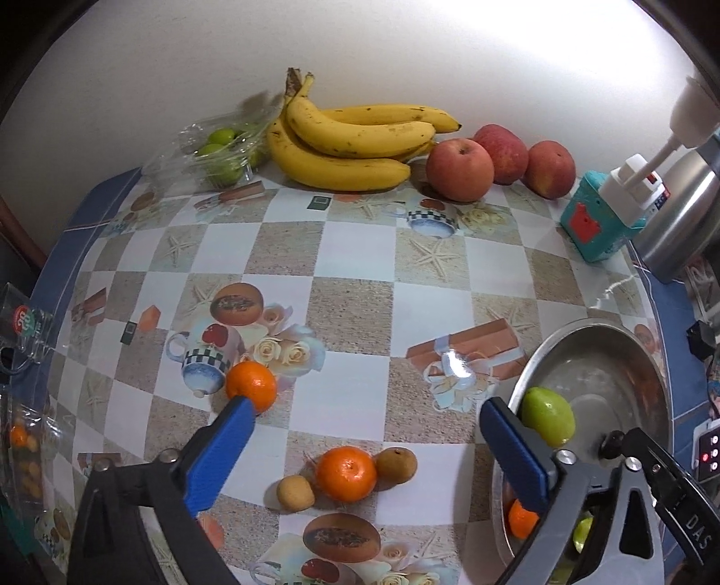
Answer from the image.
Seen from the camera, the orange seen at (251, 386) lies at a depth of 0.164 m.
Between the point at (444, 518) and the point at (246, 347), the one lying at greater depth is the point at (246, 347).
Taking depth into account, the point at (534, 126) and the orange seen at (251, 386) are 0.470 m apart.
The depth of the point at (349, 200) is 0.270 m.
